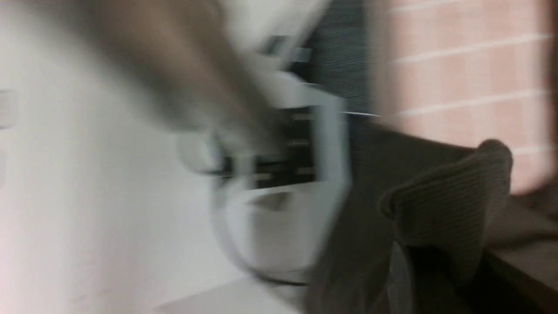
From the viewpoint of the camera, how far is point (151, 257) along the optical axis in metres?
0.41

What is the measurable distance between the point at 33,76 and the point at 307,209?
0.35 metres

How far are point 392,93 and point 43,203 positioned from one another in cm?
38.4

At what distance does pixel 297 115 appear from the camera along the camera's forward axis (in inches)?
15.92

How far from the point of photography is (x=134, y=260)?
0.41 m

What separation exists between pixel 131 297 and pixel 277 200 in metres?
0.18

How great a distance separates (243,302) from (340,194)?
0.14 metres

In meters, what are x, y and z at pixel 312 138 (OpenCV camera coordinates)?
(0.026, -0.026, 0.400)

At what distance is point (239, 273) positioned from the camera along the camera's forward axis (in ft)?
1.29

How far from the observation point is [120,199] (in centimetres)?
42.3

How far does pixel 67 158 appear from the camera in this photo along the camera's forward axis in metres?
0.44

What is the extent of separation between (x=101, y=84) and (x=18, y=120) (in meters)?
0.10

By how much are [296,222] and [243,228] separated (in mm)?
54

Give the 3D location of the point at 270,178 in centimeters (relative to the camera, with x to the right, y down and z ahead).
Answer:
(-1.6, 1.4, 39.7)

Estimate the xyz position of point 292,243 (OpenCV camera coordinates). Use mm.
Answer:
(5, 79, 394)

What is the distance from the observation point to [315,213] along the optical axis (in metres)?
0.39

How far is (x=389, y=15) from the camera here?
0.37 metres

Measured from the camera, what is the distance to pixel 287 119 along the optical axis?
403mm
